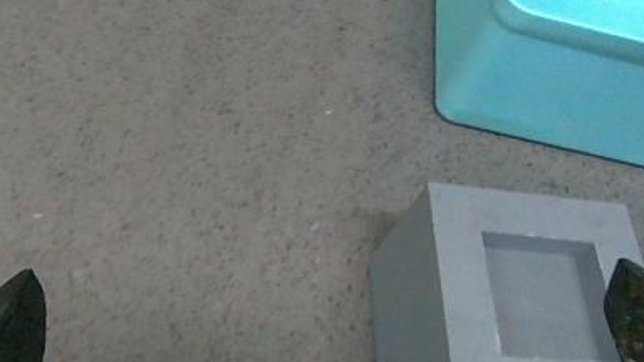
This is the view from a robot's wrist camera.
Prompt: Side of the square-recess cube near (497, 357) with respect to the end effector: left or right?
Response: right

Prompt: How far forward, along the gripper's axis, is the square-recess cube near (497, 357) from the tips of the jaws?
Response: about 9.2 centimetres

